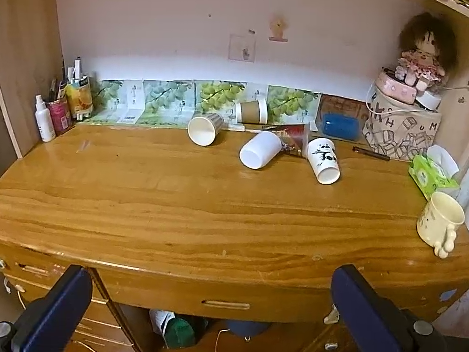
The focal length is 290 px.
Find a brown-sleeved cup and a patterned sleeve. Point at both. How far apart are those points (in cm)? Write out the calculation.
Brown-sleeved cup: at (252, 112), depth ≈ 73.6 cm
Patterned sleeve: at (204, 128), depth ≈ 66.0 cm
Difference in the image plane ≈ 14.0 cm
Depth difference = 73.6 − 66.0 = 7.6 cm
Straight-line distance = √(difference in the image plane² + depth difference²) = √(14.0² + 7.6²) = 15.9 cm
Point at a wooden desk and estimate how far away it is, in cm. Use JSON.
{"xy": [162, 210], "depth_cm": 51.1}
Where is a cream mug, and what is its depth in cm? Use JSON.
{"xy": [440, 221], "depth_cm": 40.0}
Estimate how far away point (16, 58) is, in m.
0.54
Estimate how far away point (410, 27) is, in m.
0.54
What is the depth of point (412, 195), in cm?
55.9
